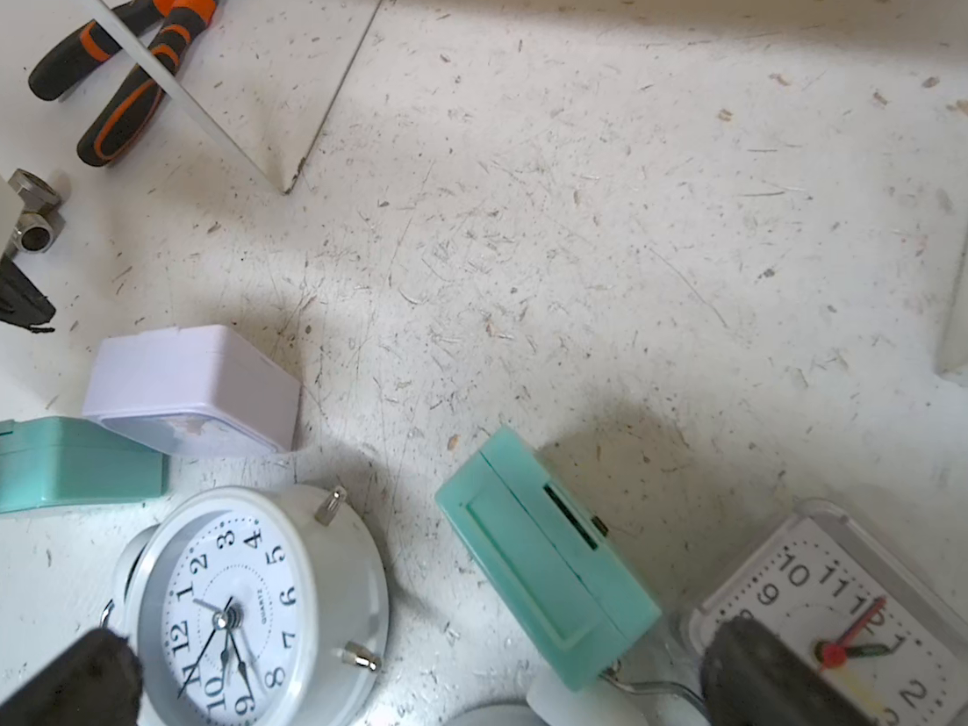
Q: How far do I shift left or right to line up with the green case at (562, 578)?
A: 4.0 centimeters to the right
Q: What's the approach distance from the fingertips to the green case at (562, 578)?
A: 5.3 centimeters
